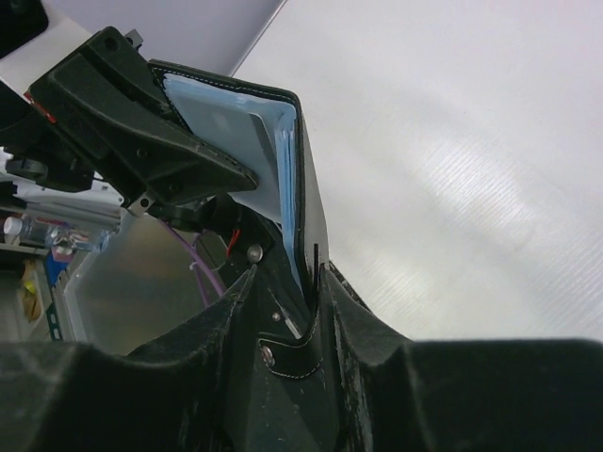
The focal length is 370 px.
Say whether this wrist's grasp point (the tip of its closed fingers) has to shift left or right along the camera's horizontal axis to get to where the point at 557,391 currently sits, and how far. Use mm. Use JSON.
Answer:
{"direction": "right", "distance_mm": 28}

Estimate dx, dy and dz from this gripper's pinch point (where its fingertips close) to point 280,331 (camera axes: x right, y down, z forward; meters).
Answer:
(-0.027, 0.123, 0.360)

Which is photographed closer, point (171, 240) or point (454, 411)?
point (454, 411)

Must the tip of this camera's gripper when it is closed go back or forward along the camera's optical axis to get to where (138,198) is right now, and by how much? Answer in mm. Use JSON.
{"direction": "forward", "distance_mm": 93}

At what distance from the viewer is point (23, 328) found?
2332 mm

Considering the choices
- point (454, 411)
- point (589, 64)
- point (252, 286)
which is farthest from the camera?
point (589, 64)

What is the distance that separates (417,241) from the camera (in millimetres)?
429

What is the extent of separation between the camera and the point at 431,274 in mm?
412

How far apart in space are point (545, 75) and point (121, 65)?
406mm

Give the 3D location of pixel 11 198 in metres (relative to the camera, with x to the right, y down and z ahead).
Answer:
(-0.398, -0.041, 0.497)

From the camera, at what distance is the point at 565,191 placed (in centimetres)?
35.5

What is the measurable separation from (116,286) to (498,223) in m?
0.721

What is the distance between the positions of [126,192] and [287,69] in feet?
1.470

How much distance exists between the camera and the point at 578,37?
37.5 centimetres

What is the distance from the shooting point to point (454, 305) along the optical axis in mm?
392

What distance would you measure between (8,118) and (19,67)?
0.201 feet

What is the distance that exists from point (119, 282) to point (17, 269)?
243.2cm

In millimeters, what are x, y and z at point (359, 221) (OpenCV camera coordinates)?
(71, -8, 477)

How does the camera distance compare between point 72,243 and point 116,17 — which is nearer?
point 116,17

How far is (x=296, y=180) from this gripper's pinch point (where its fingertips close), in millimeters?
39

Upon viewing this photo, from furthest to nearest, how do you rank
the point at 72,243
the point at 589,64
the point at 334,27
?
the point at 72,243 → the point at 334,27 → the point at 589,64

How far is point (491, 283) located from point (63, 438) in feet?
1.332

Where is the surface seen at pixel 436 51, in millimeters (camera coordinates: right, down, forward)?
(168, -224, 464)

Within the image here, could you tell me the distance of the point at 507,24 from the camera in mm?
420

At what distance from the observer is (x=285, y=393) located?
1.589ft

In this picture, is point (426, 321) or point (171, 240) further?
point (171, 240)

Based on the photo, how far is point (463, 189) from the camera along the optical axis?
0.411 meters
